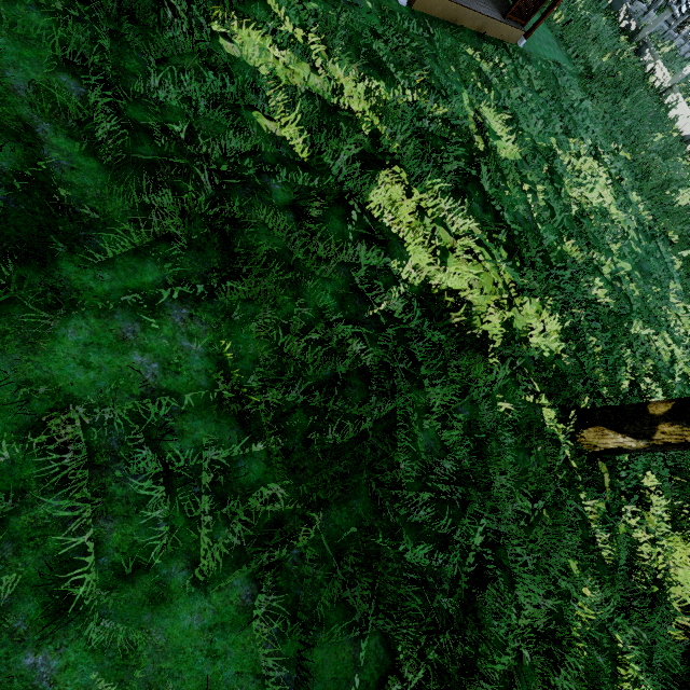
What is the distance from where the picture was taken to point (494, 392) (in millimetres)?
5145

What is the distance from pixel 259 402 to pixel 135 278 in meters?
1.67

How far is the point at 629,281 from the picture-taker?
9633 millimetres

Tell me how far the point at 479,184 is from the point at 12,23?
7.04m

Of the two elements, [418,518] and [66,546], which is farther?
[418,518]

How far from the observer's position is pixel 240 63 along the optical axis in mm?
4758

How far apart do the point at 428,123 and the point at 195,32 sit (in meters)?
4.29

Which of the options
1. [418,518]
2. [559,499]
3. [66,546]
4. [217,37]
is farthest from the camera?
[559,499]

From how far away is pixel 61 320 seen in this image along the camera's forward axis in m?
2.88

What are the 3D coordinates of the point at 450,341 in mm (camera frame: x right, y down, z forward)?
(1570, -56, 5152)

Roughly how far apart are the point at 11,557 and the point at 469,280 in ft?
20.4

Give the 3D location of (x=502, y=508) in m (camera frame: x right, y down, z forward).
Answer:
(2.11, 2.19, 4.62)

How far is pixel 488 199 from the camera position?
6828 mm

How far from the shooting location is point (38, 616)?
2336 millimetres

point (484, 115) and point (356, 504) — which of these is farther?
point (484, 115)

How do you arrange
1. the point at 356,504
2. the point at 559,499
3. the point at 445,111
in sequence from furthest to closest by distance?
the point at 445,111, the point at 559,499, the point at 356,504

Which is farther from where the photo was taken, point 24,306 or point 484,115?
point 484,115

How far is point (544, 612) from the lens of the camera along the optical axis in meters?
4.42

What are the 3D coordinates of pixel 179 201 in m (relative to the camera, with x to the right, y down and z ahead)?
(-1.78, -1.55, 3.72)

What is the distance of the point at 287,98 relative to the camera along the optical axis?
16.4 ft

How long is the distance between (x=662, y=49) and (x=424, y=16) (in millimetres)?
33068

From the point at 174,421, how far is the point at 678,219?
18930 mm

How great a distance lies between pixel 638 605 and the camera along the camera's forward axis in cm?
536
